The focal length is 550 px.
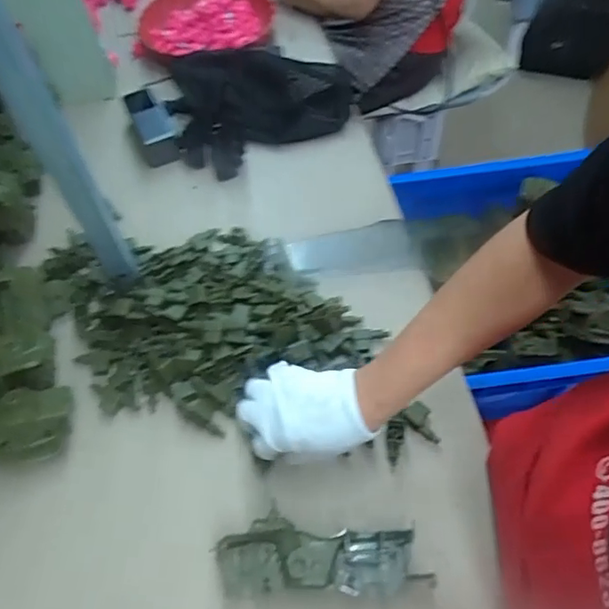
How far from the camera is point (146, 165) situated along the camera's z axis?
830 mm

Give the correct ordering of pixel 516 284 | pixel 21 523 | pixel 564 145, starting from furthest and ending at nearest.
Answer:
pixel 564 145 > pixel 21 523 > pixel 516 284

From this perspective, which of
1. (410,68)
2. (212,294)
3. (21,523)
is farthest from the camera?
(410,68)

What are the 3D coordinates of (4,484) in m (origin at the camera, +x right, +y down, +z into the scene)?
(-0.305, 0.183, 0.557)

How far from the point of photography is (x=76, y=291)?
69.7 centimetres

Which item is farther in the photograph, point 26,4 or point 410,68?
point 410,68

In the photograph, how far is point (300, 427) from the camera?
49.4cm

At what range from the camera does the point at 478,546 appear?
0.553m

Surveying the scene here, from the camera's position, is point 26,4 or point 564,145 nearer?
point 26,4

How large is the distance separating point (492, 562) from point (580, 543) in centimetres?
22.4

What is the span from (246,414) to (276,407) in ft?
0.120

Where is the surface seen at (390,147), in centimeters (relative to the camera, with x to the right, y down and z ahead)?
(21.3, -39.0, 136.8)

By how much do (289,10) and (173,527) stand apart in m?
0.934

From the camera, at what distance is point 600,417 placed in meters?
0.351

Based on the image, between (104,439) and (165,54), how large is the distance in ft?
2.293

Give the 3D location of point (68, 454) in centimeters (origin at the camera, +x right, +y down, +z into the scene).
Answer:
(-25.1, 16.0, 58.4)

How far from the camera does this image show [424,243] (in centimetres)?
91.1

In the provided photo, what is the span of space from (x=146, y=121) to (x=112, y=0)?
1.439 ft

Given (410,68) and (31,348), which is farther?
(410,68)

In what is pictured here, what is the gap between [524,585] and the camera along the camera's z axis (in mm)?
403

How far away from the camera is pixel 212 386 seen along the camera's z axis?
61.0 centimetres

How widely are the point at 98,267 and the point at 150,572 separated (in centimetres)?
36.3

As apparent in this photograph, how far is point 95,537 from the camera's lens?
0.571 meters
